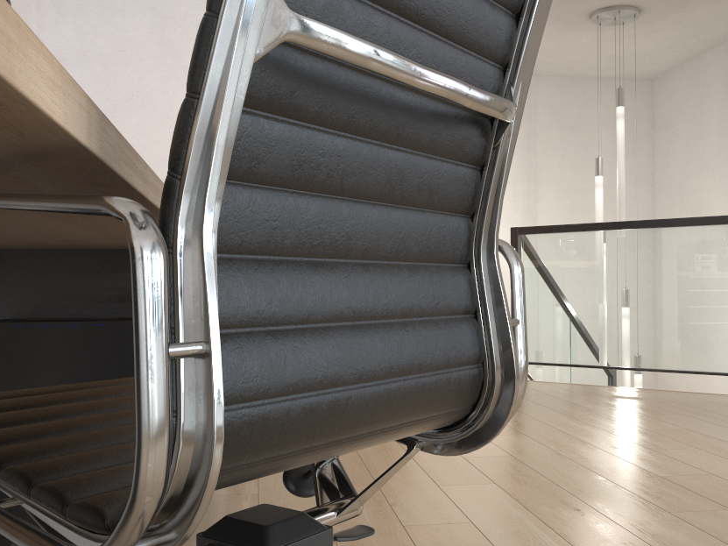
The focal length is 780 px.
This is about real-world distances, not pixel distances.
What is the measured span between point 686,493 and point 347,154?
6.39 ft

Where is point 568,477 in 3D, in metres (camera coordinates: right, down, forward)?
(0.65, 0.65, 2.45)

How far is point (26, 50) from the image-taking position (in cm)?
44

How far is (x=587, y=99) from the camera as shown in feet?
25.4

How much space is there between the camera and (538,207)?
301 inches

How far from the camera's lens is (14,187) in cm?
82

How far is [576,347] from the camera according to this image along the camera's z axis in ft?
16.0

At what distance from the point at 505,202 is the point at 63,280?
18.1ft

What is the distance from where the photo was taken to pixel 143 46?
8.80 ft

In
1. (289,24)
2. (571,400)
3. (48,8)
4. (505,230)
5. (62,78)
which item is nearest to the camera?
(62,78)

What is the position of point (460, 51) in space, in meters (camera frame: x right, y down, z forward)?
(0.10, -0.23, 0.81)

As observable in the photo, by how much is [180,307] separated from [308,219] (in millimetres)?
174

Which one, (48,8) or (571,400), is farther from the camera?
(571,400)

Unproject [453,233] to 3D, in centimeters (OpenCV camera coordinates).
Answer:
(10, -5, 89)

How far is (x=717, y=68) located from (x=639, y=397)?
151 inches

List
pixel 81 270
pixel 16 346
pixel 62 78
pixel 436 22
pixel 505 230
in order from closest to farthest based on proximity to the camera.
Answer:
pixel 62 78 → pixel 436 22 → pixel 16 346 → pixel 81 270 → pixel 505 230

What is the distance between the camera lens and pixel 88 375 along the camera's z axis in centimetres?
181

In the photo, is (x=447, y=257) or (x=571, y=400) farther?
(x=571, y=400)

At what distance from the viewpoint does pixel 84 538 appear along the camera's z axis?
2.03 feet

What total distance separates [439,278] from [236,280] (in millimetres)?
308

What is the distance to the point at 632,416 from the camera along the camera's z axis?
3.59 meters

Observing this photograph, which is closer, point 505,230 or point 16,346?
point 16,346

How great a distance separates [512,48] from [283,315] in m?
0.44
